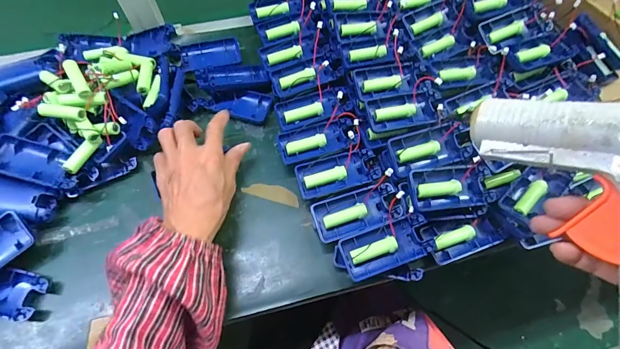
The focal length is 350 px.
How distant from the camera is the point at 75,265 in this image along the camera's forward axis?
375mm

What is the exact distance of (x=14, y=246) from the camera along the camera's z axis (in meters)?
0.354

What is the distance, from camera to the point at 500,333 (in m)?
1.021

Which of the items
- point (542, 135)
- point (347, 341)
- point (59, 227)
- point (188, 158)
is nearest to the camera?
point (542, 135)

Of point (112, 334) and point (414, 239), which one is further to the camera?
point (414, 239)

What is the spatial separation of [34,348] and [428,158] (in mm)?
442

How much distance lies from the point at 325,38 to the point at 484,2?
0.767 ft

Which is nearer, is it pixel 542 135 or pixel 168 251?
pixel 542 135

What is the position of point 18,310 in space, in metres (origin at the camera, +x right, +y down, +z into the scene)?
(-0.285, 0.133, 0.341)

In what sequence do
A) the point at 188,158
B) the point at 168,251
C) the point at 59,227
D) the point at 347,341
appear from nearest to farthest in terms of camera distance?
the point at 168,251 → the point at 188,158 → the point at 59,227 → the point at 347,341

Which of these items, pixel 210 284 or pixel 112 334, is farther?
pixel 210 284

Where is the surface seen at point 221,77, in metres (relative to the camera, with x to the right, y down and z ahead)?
(-0.118, -0.129, 0.467)

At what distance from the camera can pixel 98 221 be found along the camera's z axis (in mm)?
391

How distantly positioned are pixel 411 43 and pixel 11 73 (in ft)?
1.630

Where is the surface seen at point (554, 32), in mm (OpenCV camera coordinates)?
(318, -184, 455)

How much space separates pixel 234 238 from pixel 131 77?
227mm

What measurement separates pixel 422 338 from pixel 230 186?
0.334 meters

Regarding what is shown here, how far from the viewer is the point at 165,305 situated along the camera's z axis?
0.285m

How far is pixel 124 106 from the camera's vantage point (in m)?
0.399

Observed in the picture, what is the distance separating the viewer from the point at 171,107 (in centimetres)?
40.2

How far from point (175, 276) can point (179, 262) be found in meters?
0.013

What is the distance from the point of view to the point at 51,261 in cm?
37.5

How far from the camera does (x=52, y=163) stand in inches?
14.96
